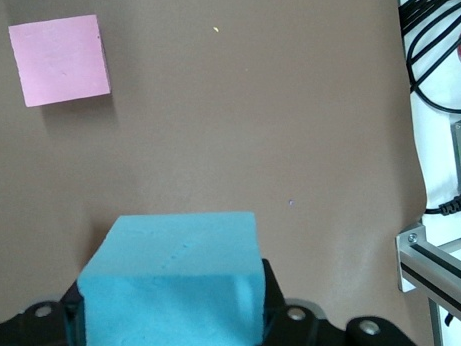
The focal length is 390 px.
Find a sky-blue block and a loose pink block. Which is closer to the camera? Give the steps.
Sky-blue block: pixel (174, 293), depth ≈ 12.0 cm
Loose pink block: pixel (60, 60), depth ≈ 28.5 cm
Compare the depths: 12.0 < 28.5
Closer: sky-blue block
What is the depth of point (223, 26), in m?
0.367
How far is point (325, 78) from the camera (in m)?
0.400
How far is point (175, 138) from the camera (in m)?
0.377
